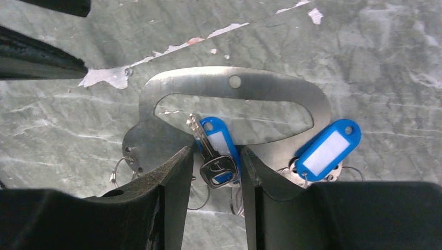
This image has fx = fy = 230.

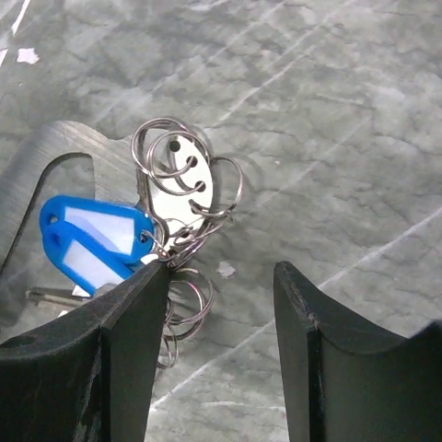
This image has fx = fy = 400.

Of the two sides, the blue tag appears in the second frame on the left.
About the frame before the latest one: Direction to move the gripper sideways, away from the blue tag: left.
